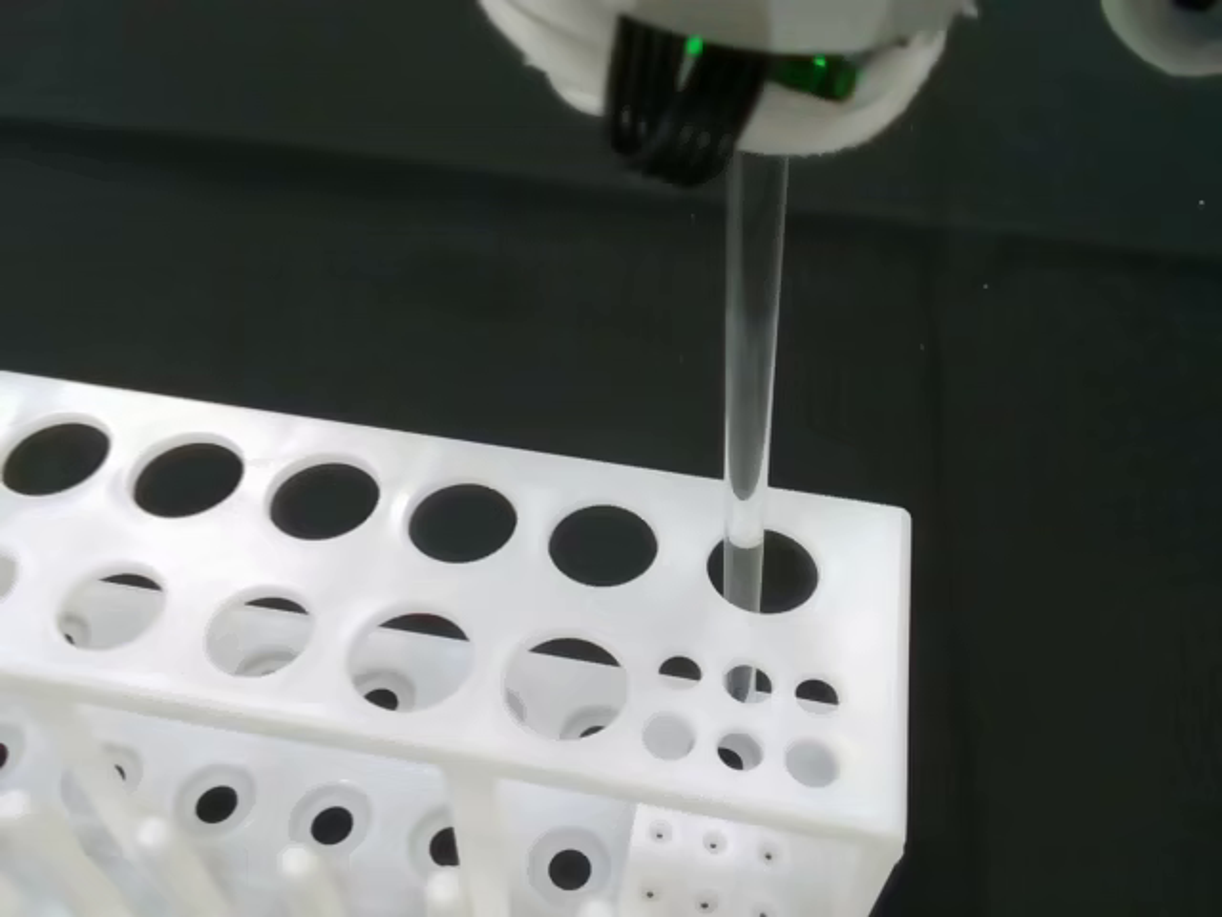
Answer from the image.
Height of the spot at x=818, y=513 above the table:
8.6cm
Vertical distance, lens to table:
26.8cm
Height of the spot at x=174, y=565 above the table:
8.4cm
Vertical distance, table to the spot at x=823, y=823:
8.4cm
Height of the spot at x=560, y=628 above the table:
8.5cm
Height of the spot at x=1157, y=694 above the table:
0.0cm
